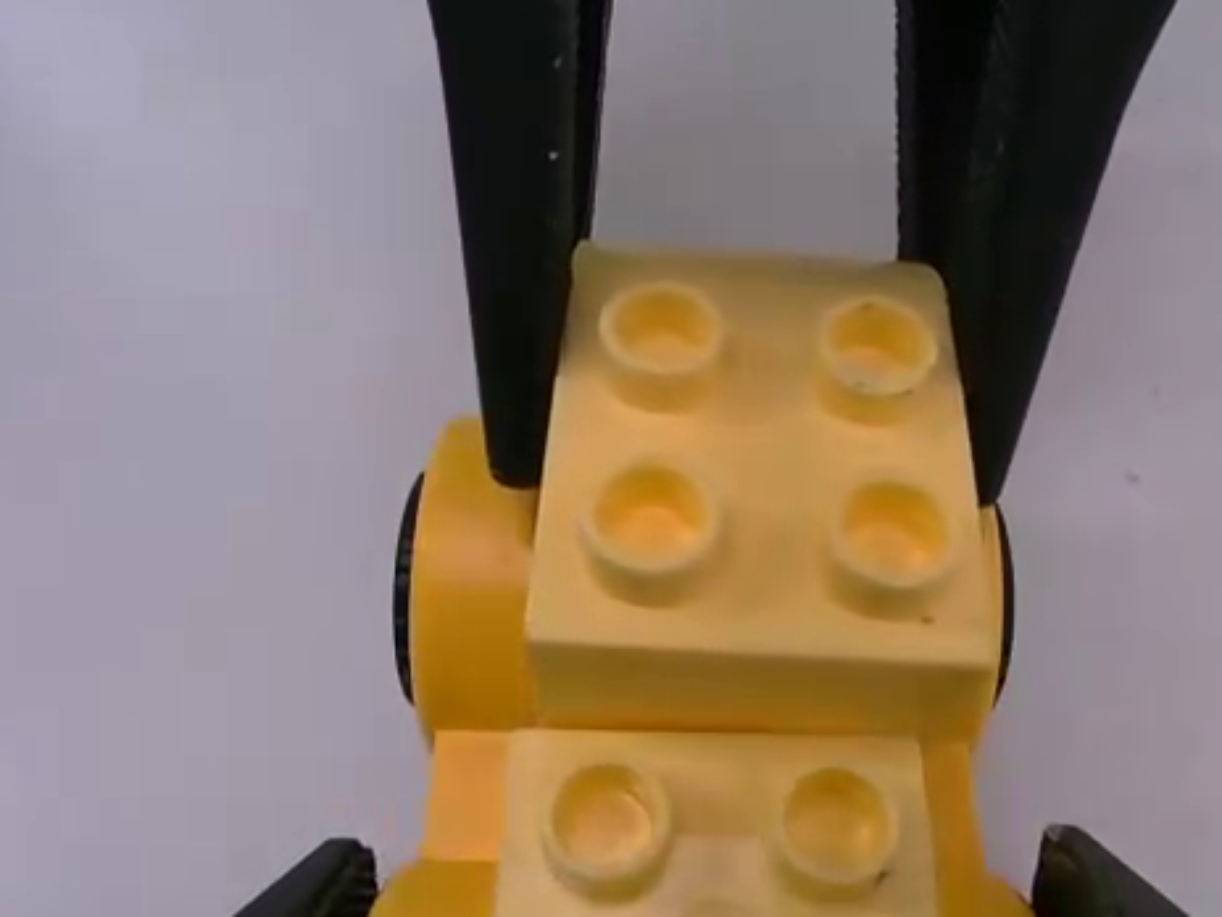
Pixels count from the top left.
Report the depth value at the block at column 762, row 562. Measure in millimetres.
73 millimetres

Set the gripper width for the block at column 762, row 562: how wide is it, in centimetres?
3.1 centimetres

